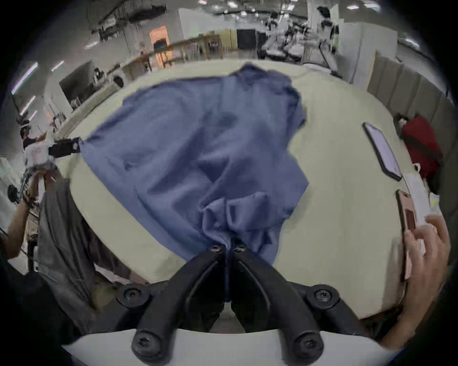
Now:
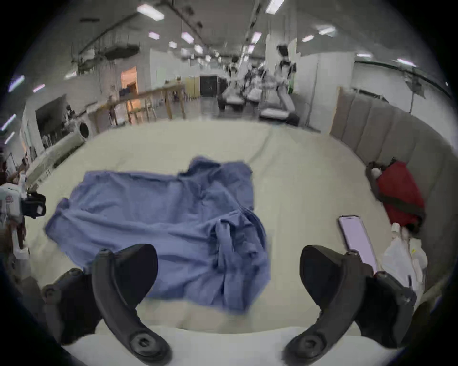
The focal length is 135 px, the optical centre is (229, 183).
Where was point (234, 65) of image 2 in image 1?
[273, 20]
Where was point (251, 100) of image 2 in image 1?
[293, 55]
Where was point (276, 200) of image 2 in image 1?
[311, 98]
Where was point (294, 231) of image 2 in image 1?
[325, 113]
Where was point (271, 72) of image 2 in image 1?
[313, 30]
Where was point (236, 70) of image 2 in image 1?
[276, 24]
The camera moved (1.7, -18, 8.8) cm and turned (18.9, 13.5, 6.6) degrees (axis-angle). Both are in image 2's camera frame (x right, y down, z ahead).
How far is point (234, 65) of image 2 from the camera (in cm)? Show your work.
In image 1: (273, 20)
Lens distortion: too large to triangulate
Estimated depth ≈ 250.2 cm
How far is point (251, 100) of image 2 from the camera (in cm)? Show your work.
In image 1: (293, 55)
Lens distortion: too large to triangulate
Estimated depth ≈ 389.1 cm
